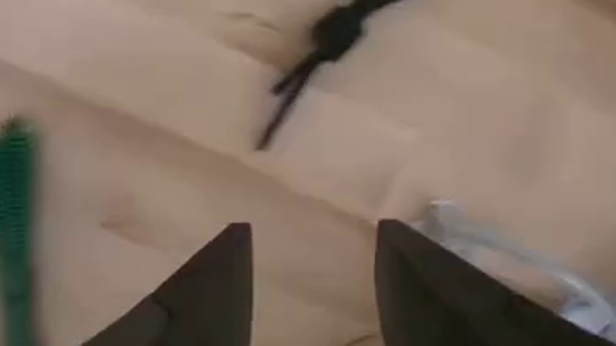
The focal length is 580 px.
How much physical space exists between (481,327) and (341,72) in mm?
190

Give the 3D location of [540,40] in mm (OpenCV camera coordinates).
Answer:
(104, -61, 267)

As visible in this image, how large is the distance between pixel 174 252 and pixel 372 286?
96mm

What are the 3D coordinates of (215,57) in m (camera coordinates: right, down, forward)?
(-0.039, -0.047, 0.234)

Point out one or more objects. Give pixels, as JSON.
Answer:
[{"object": "small black cable", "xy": [361, 11]}]

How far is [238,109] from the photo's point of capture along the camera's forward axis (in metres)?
0.243

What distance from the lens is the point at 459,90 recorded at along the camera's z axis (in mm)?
265

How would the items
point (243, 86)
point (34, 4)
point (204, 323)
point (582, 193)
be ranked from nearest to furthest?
1. point (204, 323)
2. point (34, 4)
3. point (243, 86)
4. point (582, 193)

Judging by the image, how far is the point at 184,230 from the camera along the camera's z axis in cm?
25.3

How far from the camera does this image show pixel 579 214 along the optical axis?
301mm

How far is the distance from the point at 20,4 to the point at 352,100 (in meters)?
0.140

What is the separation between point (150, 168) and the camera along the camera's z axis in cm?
24.1

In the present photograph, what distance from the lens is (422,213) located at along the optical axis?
0.279 metres

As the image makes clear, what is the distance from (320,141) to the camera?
0.840ft

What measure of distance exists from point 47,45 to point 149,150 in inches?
2.28

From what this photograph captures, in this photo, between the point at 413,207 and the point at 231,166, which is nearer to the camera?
the point at 231,166

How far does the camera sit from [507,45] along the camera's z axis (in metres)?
0.265
